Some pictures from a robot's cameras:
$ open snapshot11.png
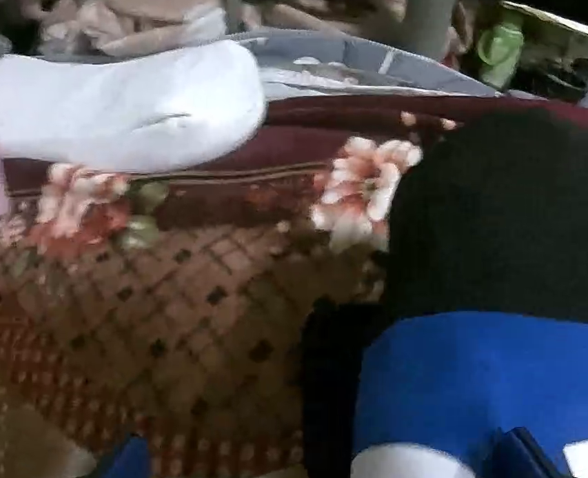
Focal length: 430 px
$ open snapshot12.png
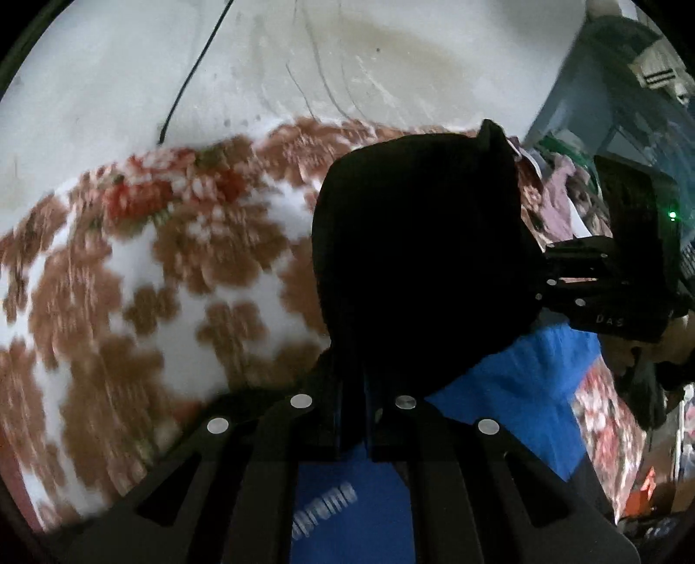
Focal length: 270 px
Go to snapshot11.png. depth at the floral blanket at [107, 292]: 30.1 cm
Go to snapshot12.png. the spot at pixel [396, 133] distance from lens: 56.7 cm
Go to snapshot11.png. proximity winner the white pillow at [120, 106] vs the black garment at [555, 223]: the black garment
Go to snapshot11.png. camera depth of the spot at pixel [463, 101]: 33.3 cm
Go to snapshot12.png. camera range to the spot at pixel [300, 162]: 46.2 cm
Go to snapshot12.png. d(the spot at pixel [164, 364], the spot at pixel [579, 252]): 43.5 cm
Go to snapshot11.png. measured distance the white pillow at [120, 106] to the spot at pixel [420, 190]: 29.4 cm
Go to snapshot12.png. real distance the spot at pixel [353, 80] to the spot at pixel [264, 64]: 20.6 cm
